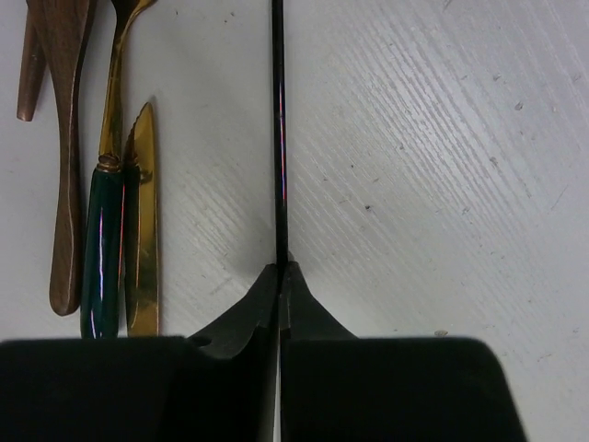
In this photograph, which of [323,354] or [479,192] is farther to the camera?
[479,192]

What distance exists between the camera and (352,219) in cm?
14.1

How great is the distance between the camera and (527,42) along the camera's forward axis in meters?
0.117

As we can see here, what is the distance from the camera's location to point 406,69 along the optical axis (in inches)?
4.73

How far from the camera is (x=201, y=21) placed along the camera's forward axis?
115 millimetres

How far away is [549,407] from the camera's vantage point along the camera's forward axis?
18.1cm

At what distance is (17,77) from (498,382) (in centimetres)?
15.6

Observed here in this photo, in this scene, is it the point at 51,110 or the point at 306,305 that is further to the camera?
the point at 51,110

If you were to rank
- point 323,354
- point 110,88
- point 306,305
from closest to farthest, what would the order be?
1. point 323,354
2. point 306,305
3. point 110,88

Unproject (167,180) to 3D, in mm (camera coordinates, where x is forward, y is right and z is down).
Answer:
(135, -48, -16)

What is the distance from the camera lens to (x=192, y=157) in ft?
0.432

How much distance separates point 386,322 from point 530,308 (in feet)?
0.208

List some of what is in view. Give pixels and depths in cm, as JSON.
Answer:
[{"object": "gold knife", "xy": [143, 231], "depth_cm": 14.1}, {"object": "thin black chopstick", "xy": [278, 129], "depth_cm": 12.7}, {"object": "brown wooden spoon", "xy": [64, 184], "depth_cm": 13.2}]

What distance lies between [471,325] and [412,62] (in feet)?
0.375

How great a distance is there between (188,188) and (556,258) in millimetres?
150

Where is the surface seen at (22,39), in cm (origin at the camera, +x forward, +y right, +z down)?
(11.6, -8.9, -6.0)

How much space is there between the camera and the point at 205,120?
0.127 m

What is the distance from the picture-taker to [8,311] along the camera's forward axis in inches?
6.27
